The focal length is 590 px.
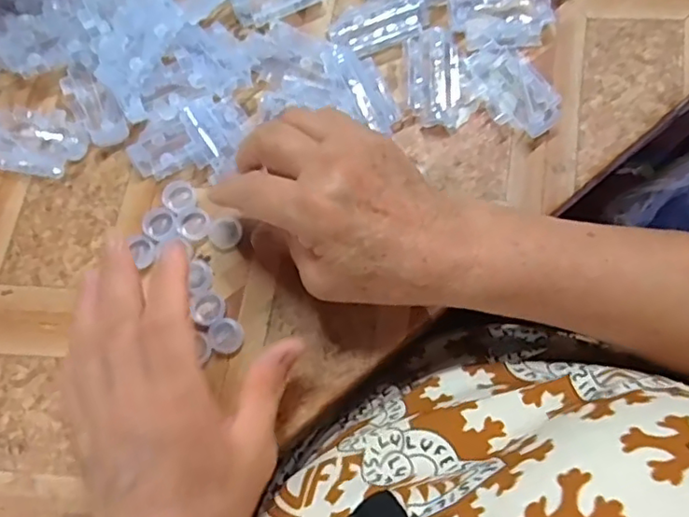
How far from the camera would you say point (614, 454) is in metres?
0.200

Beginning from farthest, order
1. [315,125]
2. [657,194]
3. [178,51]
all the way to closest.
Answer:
1. [657,194]
2. [178,51]
3. [315,125]

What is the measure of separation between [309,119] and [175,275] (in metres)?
0.109

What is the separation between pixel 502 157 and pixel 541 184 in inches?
1.19

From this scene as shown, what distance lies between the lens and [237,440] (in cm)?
29.6

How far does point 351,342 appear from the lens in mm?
354

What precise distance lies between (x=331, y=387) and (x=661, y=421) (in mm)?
189

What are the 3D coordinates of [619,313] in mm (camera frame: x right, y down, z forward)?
(142, 28, 299)

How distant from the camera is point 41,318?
376mm

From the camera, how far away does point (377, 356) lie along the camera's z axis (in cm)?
35.2

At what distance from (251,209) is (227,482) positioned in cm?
13.6

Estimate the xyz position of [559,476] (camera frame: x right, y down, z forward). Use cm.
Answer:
(7.5, 7.6, 20.5)

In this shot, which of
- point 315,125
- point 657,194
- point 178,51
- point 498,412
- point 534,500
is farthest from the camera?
point 657,194

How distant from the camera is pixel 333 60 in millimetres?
381

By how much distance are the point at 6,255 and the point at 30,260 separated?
1.7 centimetres

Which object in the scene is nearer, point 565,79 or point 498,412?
point 498,412

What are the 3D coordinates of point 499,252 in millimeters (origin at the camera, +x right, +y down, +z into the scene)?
(81, -3, 303)

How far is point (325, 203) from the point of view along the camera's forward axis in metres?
0.291

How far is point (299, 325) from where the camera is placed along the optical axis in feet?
1.189

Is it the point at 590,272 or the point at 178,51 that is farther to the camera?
the point at 178,51

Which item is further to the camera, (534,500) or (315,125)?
(315,125)

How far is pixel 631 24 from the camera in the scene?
0.391 m
